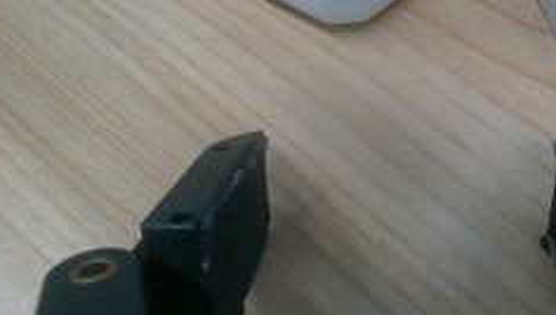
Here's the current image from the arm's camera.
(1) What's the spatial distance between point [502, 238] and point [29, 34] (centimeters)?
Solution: It comes to 13.0 centimeters.
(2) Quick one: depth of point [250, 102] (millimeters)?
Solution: 126 millimeters from the camera.
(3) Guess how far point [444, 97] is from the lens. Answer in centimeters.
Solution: Approximately 11.9 centimeters.
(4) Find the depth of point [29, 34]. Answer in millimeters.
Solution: About 146 millimeters from the camera.
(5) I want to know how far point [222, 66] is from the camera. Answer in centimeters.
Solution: It's 13.3 centimeters away.
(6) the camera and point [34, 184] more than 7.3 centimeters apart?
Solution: Yes
